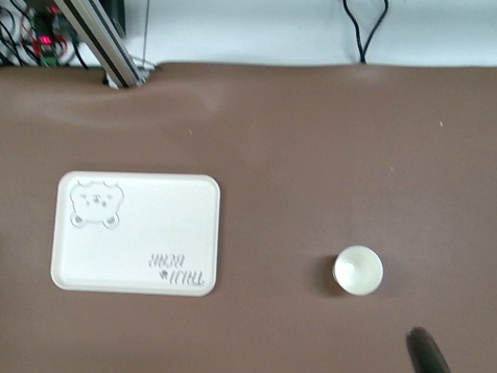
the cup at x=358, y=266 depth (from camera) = 67 centimeters
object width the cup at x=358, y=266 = 8 centimeters
